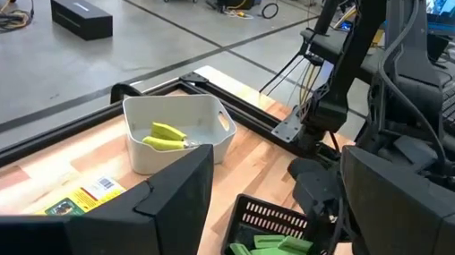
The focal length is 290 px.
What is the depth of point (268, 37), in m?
3.829
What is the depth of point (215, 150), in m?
0.552
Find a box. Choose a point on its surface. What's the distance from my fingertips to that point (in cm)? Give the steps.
Where the fingertips would meet: at (278, 156), depth ≈ 11.0 cm
Box: at (76, 14), depth ≈ 249.9 cm
Ahead = object depth - fingertip depth = 249.9 - 11.0 = 238.9 cm
Right of the fingertips ≈ -153.1 cm
Down from the fingertips ≈ -80.9 cm
Distance = √(ahead² + right² + down²) = √(238.9² + (-153.1)² + (-80.9)²) = 295.1 cm
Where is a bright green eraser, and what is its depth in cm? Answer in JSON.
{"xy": [294, 245], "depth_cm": 43.9}
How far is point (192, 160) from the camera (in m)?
0.090
